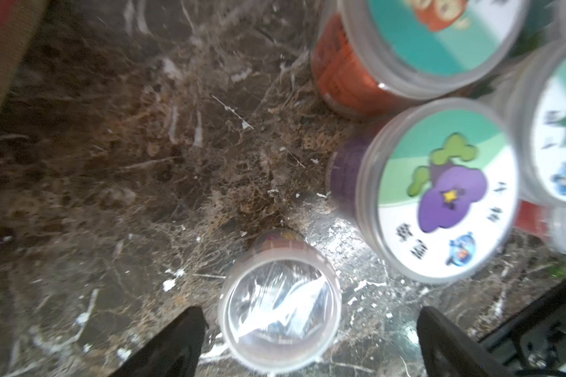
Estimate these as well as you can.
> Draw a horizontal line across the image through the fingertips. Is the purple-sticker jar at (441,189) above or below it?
Above
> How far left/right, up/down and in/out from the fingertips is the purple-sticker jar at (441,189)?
Right: 6.1 cm / up: 4.4 cm / forward: 3.0 cm
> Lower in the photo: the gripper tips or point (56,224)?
The gripper tips
